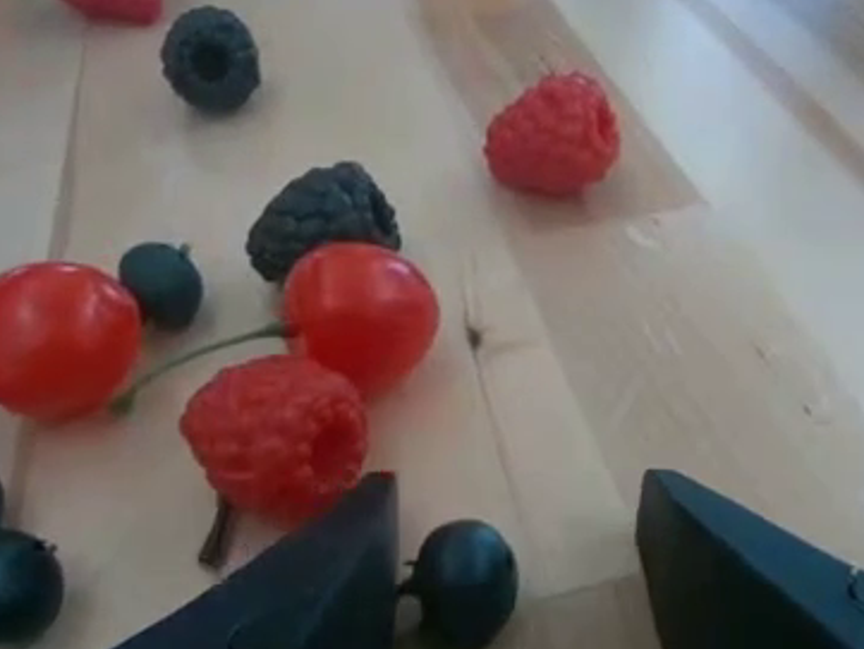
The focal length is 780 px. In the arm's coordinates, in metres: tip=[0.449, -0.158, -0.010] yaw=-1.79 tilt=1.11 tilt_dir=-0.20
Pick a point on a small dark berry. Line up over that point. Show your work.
Small dark berry: at (463, 580)
Spot straight below the gripper: (533, 520)
Offset right in the image ~ -0.009 m
Offset up in the image ~ -0.014 m
Image right, in the arm's axes = (cos(yaw), sin(yaw)) = (cos(-1.79), sin(-1.79)) = (-0.217, -0.976)
Image up, in the arm's axes = (-sin(yaw), cos(yaw)) = (0.976, -0.217)
Move = offset right * image right + offset up * image up = -0.009 * (-0.217, -0.976) + (-0.014) * (0.976, -0.217) = (-0.012, 0.012) m
Target = tip + move = (0.449, -0.158) + (-0.012, 0.012) = (0.437, -0.146) m
Distance to move = sqrt((-0.012)**2 + 0.012**2) = 0.017 m
Lined up to begin with (within 0.02 m)? 0.017 < 0.02, so yes
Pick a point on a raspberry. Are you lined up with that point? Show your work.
Raspberry: at (271, 427)
Spot straight below the gripper: (533, 520)
Offset right in the image ~ -0.035 m
Offset up in the image ~ 0.004 m
Image right, in the arm's axes = (cos(yaw), sin(yaw)) = (cos(-1.79), sin(-1.79)) = (-0.217, -0.976)
Image up, in the arm's axes = (-sin(yaw), cos(yaw)) = (0.976, -0.217)
Move = offset right * image right + offset up * image up = -0.035 * (-0.217, -0.976) + 0.004 * (0.976, -0.217) = (0.011, 0.033) m
Target = tip + move = (0.449, -0.158) + (0.011, 0.033) = (0.460, -0.125) m
Distance to move = sqrt(0.011**2 + 0.033**2) = 0.035 m
Lined up (within 0.02 m)? 0.035 >= 0.02, so no
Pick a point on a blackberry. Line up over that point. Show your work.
Blackberry: at (326, 211)
Spot straight below the gripper: (533, 520)
Offset right in the image ~ -0.032 m
Offset up in the image ~ 0.048 m
Image right, in the arm's axes = (cos(yaw), sin(yaw)) = (cos(-1.79), sin(-1.79)) = (-0.217, -0.976)
Image up, in the arm's axes = (-sin(yaw), cos(yaw)) = (0.976, -0.217)
Move = offset right * image right + offset up * image up = -0.032 * (-0.217, -0.976) + 0.048 * (0.976, -0.217) = (0.054, 0.021) m
Target = tip + move = (0.449, -0.158) + (0.054, 0.021) = (0.503, -0.137) m
Distance to move = sqrt(0.054**2 + 0.021**2) = 0.058 m
Lined up to begin with (within 0.02 m)? 0.058 >= 0.02, so no
